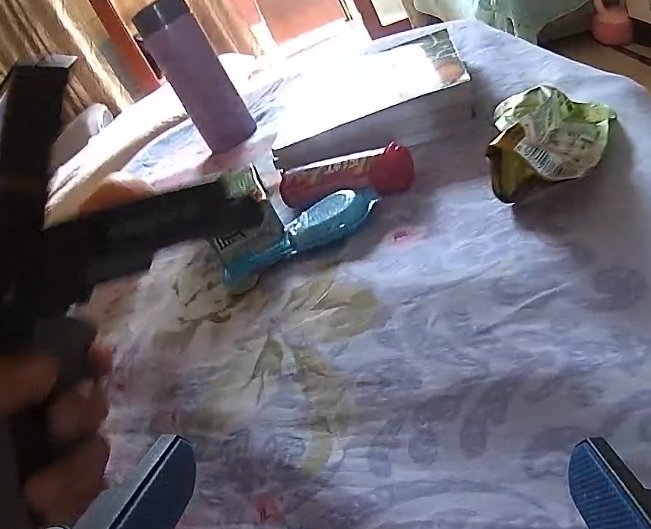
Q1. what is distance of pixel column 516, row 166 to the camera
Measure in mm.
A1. 203 mm

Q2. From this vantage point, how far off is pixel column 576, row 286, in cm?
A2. 16.7 cm

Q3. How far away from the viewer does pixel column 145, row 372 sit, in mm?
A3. 266 mm

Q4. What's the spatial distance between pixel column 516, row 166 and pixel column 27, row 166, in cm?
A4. 20.2 cm

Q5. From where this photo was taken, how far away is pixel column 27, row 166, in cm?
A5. 14.0 cm

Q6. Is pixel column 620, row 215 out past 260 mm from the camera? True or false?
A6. false

